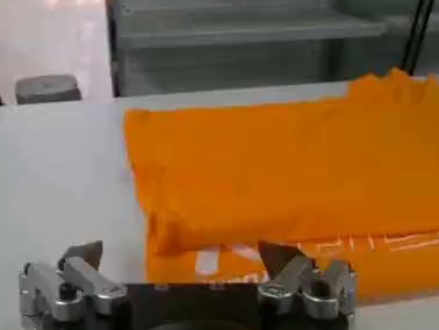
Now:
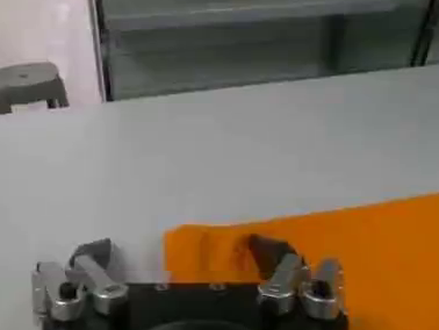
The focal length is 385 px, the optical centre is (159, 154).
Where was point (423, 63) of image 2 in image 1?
hidden
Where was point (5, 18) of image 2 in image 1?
[32, 34]
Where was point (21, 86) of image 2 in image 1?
[43, 94]
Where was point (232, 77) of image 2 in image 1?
hidden
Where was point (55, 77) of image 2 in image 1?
[73, 87]
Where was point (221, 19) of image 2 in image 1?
[221, 40]
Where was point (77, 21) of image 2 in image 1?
[96, 38]
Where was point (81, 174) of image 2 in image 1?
[79, 142]
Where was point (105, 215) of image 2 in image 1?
[91, 164]
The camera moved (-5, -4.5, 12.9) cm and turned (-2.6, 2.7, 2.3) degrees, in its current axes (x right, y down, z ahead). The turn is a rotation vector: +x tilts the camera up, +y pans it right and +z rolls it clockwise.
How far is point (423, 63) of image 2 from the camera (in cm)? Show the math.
Match in image 1: hidden, so can't triangulate
Estimated depth ≈ 117.9 cm
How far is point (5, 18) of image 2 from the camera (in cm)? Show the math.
Match in image 1: (32, 34)
Lens distortion: small
With the camera's turn undone = (32, 34) rotated by (2.6, -2.7, -2.3) degrees = (4, 18)
Disparity in x = 4 - 5 = -1 px, too small to triangulate
Estimated depth ≈ 152.2 cm
